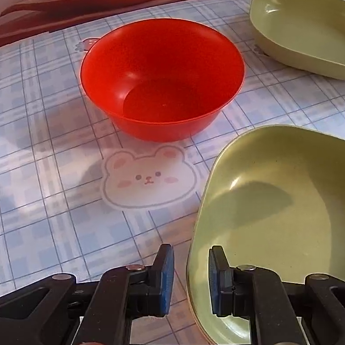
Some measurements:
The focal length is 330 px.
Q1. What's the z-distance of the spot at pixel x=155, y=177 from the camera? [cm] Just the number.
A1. 24.0

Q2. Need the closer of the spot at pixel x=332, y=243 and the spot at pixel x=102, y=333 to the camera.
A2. spot at pixel x=102, y=333

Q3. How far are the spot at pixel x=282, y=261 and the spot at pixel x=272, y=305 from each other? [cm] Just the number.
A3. 11.5

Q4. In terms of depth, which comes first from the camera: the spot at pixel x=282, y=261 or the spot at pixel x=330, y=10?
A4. spot at pixel x=282, y=261

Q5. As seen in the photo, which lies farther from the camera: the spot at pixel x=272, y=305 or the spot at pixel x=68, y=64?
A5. spot at pixel x=68, y=64

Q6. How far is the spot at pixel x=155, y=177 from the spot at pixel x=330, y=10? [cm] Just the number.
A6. 29.9

